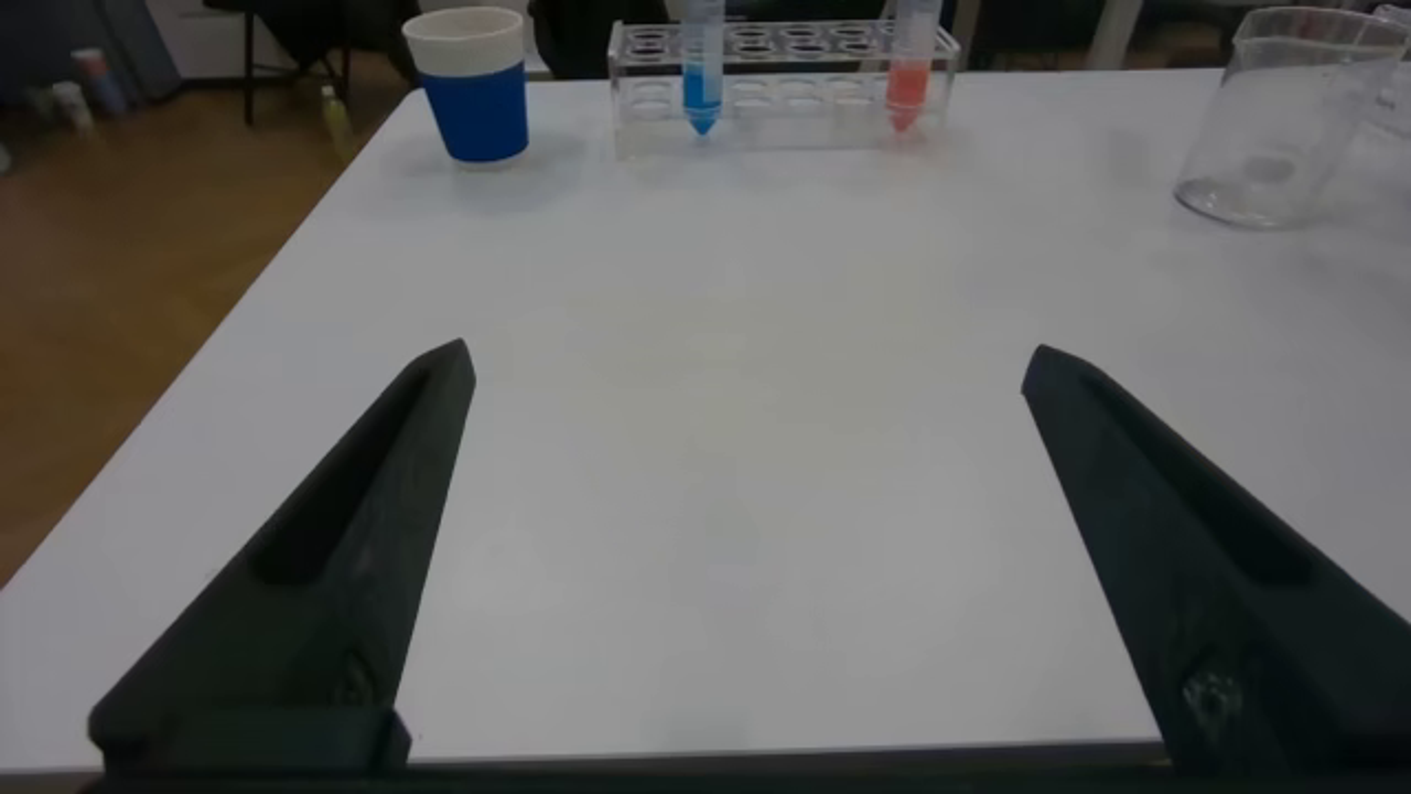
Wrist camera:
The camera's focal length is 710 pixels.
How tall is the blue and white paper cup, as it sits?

approximately 90 mm

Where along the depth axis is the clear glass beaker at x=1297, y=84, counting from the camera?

approximately 377 mm

